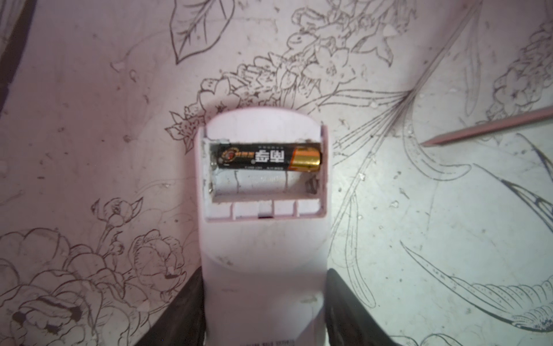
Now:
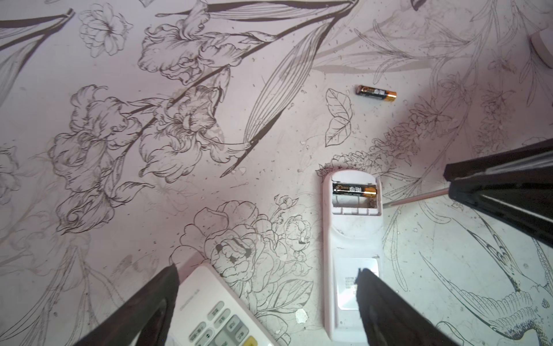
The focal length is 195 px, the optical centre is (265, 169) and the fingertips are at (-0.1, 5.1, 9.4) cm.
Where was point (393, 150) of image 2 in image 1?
[349, 32]
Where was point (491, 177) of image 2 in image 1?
out of view
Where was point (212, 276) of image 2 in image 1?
out of view
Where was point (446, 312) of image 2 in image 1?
[440, 321]
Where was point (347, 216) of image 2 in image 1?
[243, 225]
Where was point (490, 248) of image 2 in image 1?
[540, 205]
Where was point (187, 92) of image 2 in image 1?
out of view
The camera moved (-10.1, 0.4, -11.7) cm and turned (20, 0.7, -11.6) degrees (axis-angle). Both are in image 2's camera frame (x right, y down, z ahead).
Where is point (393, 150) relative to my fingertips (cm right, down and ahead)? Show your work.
In image 1: (349, 32)
Lens distortion: small
Corrected for the turn = (349, 32) rotated by (-20, -0.7, 11.6) degrees = (350, 132)
Shift in x = 350 - 393 = -43 px
Pixels from centre = 350 - 265 = 85 px
Depth = (focal length * move right - pixels from centre * move ahead) / shift = (195 * (-10.1) - 85 * (-11.7)) / (-43) = (-1969.5 - (-994.5)) / (-43) = -975 / (-43) = 22.7 cm
Right of the camera = (x - centre x) * depth / focal length = (393 - 265) * 22.7 / 195 = 14.9 cm
Down from the camera = (y - centre y) * depth / focal length = (150 - 169) * 22.7 / 195 = -2.2 cm
Offset = (right, down, depth) - fingertips = (14.9, -2.2, 22.7) - (-0.1, 5.1, 9.4) = (15.0, -7.3, 13.3) cm
Between the fingers? no
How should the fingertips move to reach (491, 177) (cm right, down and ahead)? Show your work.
In image 1: out of view, so can't triangulate
Depth by eye: about 13.2 cm
Right of the camera = (x - centre x) * depth / focal length = (491 - 265) * 13.2 / 195 = 15.3 cm
Down from the camera = (y - centre y) * depth / focal length = (177 - 169) * 13.2 / 195 = 0.5 cm
Offset = (right, down, depth) - fingertips = (15.3, 0.5, 13.2) - (-0.1, 5.1, 9.4) = (15.4, -4.6, 3.8) cm
Between the fingers? no
